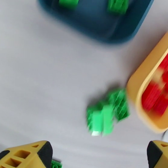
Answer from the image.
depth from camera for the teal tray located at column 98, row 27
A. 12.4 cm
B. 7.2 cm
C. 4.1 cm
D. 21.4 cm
D
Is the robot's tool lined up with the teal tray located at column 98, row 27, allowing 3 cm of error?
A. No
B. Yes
A
